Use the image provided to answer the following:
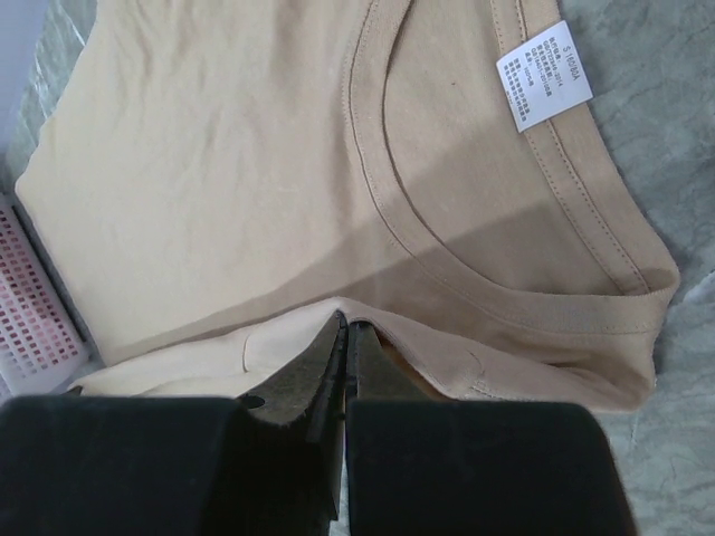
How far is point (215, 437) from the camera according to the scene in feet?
0.11

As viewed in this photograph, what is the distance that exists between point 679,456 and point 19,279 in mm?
725

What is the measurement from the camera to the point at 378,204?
0.25 m

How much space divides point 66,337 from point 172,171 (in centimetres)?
40.4

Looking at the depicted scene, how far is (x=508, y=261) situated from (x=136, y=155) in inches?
12.95

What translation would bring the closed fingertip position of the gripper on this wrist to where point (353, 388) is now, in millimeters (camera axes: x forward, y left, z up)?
(-65, -3, -5)

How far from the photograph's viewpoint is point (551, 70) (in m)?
0.17

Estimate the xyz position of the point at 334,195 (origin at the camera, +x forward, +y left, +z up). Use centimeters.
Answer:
(26.3, 1.9, 4.2)

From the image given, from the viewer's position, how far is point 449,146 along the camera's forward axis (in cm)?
21.2

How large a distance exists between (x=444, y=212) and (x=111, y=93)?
1.040 ft

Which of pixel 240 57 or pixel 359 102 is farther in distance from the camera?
pixel 240 57

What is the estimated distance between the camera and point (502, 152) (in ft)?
0.65

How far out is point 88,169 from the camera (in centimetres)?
44.1

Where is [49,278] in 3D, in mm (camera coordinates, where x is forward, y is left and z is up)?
(634, 461, -19)

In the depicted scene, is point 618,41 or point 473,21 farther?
point 473,21

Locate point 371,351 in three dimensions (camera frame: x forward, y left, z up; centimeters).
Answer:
(10.4, -0.1, -2.0)

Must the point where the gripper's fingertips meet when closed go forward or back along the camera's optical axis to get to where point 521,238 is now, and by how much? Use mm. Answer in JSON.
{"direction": "forward", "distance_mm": 56}

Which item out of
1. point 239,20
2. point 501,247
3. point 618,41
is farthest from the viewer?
point 239,20

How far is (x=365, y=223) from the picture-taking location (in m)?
0.26

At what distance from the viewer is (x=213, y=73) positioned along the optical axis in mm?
288

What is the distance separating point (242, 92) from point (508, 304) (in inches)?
8.15

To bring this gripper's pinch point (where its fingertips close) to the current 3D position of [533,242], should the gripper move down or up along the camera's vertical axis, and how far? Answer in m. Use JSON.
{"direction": "up", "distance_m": 0.029}

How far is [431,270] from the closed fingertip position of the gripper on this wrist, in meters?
0.10

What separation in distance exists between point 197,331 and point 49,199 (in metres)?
0.29

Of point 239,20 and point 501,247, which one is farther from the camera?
point 239,20

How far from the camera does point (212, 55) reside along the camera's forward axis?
11.14 inches

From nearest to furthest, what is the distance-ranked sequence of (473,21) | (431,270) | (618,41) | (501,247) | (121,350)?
(618,41), (473,21), (501,247), (431,270), (121,350)
